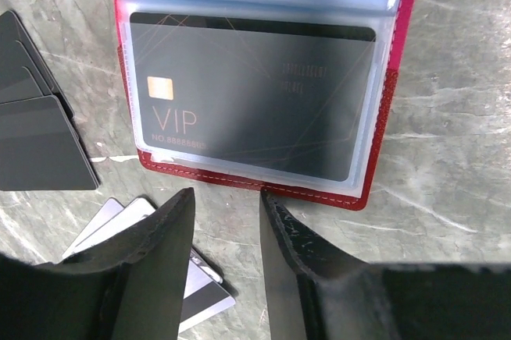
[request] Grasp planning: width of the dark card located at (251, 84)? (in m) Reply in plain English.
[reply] The dark card located at (251, 84): about 0.053 metres.
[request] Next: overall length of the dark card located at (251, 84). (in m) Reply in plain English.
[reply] It comes to about 0.085 metres.
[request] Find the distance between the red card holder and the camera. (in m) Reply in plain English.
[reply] About 0.136 metres from the camera.
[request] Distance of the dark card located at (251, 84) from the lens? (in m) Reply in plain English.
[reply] Maybe 0.118 metres.
